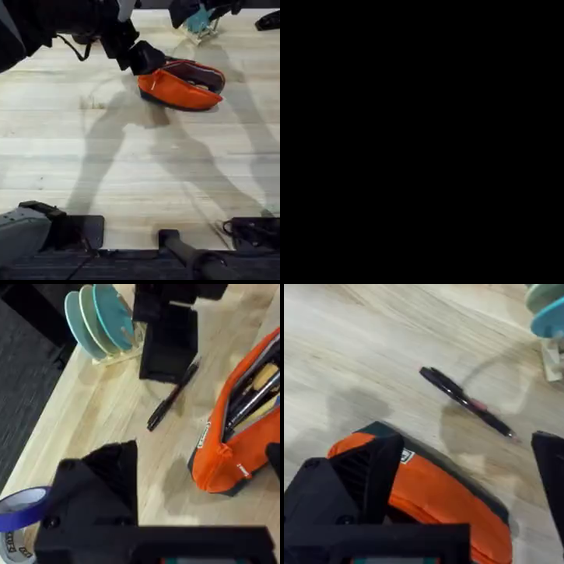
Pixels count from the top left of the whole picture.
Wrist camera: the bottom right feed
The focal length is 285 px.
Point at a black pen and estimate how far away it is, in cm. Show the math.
Position in the image: (466, 401)
Edges: (422, 367), (514, 436)
Size in the image = √((514 - 422)² + (436 - 367)²) = 115 px
Real size ≈ 13.6 cm
Depth = focal length × real size / size in the image = 285 × 13.6 / 115 = 33.7 cm
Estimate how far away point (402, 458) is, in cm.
31.0
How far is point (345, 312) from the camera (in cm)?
34.9
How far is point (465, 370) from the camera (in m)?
0.337
